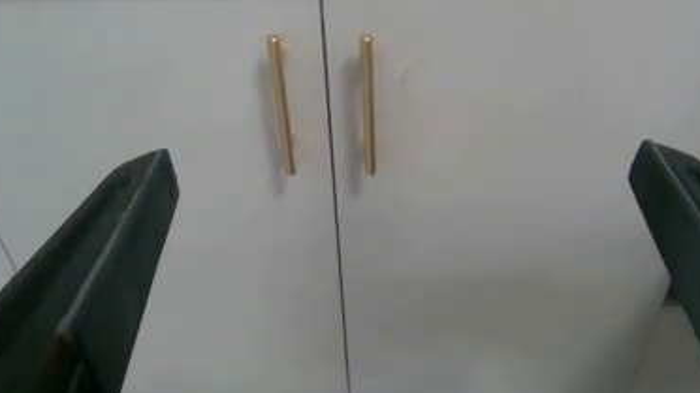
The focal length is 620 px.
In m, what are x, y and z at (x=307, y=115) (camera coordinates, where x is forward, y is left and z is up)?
(0.595, 0.039, 0.078)

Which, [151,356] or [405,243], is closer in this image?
[405,243]

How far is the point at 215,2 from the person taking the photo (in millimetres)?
526

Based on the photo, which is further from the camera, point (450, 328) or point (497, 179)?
point (450, 328)

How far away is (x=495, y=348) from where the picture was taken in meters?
0.818

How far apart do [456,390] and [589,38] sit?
0.544 m

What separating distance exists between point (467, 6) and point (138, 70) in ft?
0.990

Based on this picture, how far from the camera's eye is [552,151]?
612mm

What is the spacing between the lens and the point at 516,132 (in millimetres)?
600

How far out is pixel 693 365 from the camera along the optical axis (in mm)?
826

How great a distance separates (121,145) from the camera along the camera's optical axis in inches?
24.64

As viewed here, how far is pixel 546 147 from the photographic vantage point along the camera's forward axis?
611 millimetres

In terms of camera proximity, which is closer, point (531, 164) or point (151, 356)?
point (531, 164)

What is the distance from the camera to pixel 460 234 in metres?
0.687

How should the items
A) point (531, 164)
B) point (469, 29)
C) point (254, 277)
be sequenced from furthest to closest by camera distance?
1. point (254, 277)
2. point (531, 164)
3. point (469, 29)

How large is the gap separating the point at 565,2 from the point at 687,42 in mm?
121

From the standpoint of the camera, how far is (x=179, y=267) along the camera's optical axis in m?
0.734

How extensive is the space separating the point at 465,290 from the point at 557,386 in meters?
0.250

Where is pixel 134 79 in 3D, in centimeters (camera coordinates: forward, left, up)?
(57.7, 19.8, 10.8)

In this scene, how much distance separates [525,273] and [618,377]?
26.4 centimetres

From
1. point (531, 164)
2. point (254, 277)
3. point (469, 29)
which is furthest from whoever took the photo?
point (254, 277)

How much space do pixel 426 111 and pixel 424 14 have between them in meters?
0.098

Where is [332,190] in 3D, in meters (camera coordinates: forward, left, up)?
(0.655, 0.017, 0.006)
